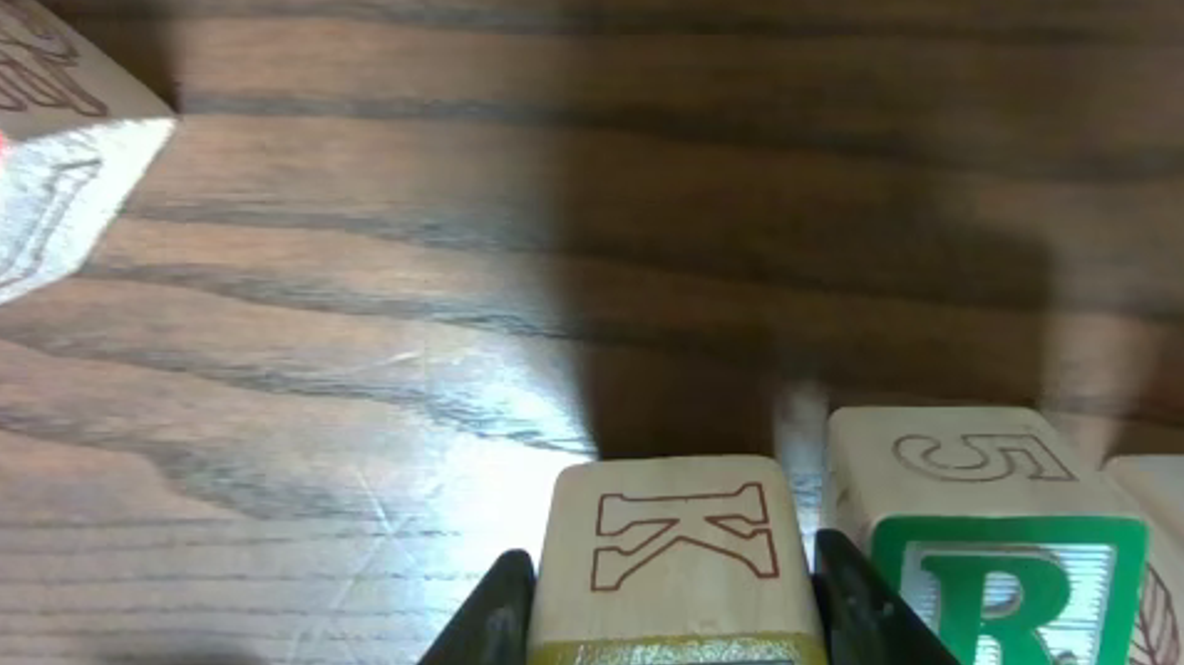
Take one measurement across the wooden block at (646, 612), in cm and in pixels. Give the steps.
Actual span ≈ 2.8 cm
Opposite edges: (532, 612), (815, 612)
Apparent span = 815 − 532 = 283 px
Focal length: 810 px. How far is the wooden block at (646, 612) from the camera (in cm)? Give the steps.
Depth = focal length × actual span / apparent span = 810 × 2.8 / 283 = 8.0 cm
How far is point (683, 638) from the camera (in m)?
0.077
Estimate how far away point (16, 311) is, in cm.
11.9
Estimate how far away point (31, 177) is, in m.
0.089
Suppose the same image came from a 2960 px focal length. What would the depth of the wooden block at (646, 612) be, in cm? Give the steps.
Depth = focal length × actual span / apparent span = 2960 × 2.8 / 283 = 29.3 cm
